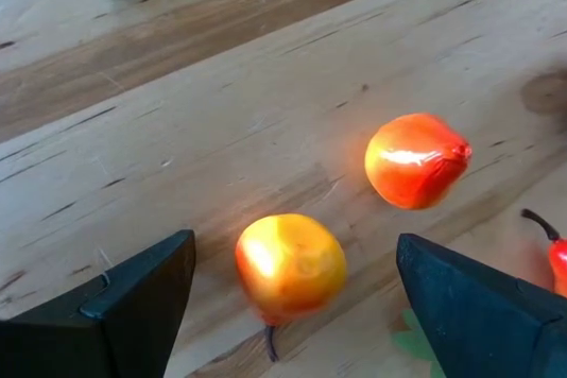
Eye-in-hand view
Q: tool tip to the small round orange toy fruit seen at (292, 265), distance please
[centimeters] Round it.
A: approx 3 centimeters
